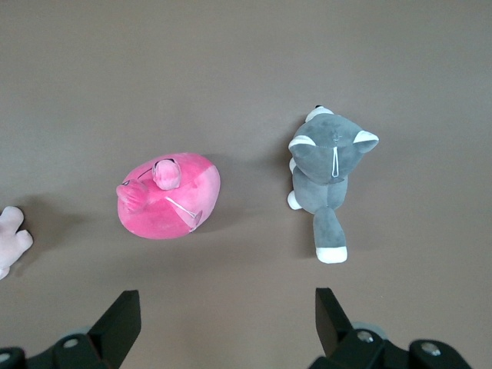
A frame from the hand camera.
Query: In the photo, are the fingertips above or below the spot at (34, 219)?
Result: Below.
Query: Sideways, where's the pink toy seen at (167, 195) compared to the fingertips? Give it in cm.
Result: Left by 11.1 cm.
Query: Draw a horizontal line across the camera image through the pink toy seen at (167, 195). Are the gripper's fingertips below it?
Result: Yes.
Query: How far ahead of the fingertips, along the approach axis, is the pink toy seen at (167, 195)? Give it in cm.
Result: 30.4 cm.
